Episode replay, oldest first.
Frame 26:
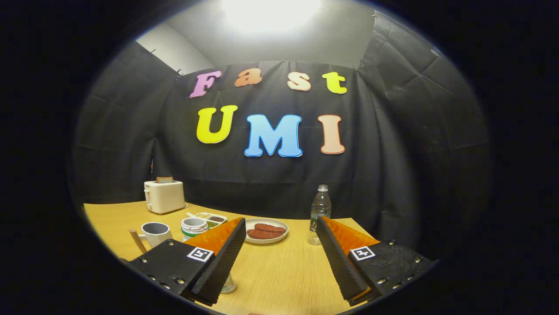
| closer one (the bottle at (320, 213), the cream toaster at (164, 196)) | the bottle |
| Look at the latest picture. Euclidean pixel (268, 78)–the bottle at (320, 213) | 110.1 cm |
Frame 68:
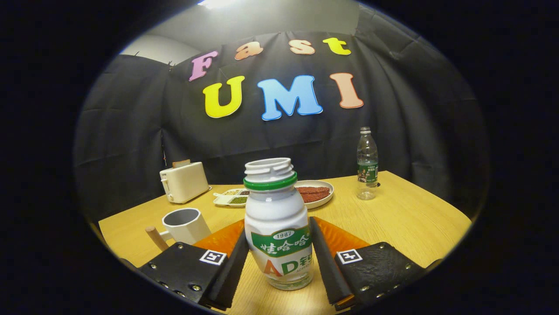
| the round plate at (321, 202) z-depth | 37.6 cm |
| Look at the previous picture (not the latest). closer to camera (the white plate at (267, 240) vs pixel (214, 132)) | the white plate at (267, 240) |
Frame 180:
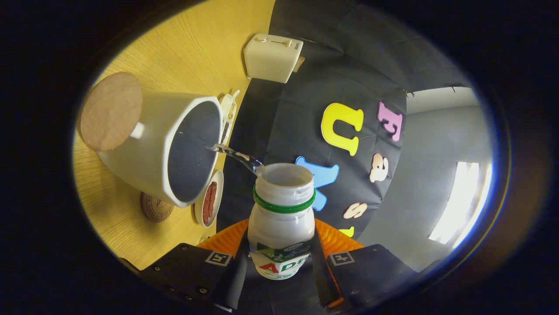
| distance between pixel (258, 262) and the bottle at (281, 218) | 8.0 cm |
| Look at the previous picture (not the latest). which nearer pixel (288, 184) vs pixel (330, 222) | pixel (288, 184) |
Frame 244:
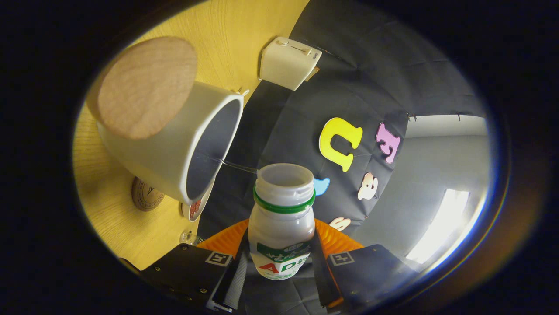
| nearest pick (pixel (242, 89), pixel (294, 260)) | pixel (294, 260) |
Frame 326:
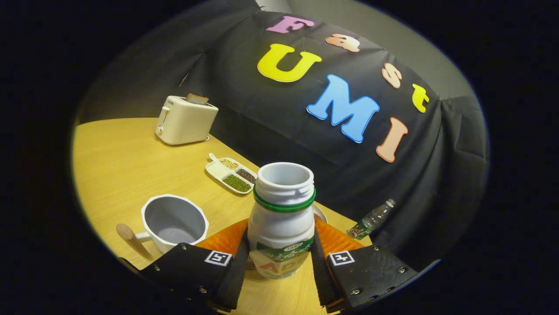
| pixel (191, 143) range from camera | 50.3 cm |
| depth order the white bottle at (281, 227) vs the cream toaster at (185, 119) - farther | the cream toaster |
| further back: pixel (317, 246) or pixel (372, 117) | pixel (372, 117) |
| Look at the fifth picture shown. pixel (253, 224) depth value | 9.8 cm |
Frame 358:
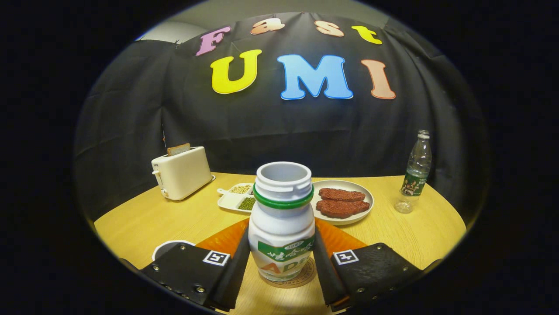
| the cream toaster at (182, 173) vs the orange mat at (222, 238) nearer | the orange mat |
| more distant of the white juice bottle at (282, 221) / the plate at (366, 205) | the plate |
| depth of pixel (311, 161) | 70.7 cm |
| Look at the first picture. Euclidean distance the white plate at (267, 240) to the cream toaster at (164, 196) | 57.1 cm |
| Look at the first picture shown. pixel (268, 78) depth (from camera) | 94.0 cm |
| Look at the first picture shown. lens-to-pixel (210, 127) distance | 94.9 cm |
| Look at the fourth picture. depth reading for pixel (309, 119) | 83.3 cm |
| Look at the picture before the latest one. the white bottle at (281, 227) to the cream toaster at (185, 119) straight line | 52.7 cm |
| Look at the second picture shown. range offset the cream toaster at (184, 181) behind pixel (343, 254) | 46.9 cm |
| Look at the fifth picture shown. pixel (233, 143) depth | 79.9 cm |
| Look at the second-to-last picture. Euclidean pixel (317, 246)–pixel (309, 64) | 93.2 cm |
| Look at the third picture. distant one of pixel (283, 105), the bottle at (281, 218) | pixel (283, 105) |
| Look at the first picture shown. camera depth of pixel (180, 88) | 107.5 cm |
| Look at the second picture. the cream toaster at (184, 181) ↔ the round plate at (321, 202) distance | 58.3 cm |
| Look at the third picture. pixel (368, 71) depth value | 92.0 cm |
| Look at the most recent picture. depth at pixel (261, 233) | 9.4 cm |
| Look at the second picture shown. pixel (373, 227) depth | 22.9 cm |
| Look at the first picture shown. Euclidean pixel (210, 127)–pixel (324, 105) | 84.6 cm |
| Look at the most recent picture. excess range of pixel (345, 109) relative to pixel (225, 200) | 22.4 cm |
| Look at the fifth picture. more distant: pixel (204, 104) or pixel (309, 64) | pixel (309, 64) |
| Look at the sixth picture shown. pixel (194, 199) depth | 41.1 cm |
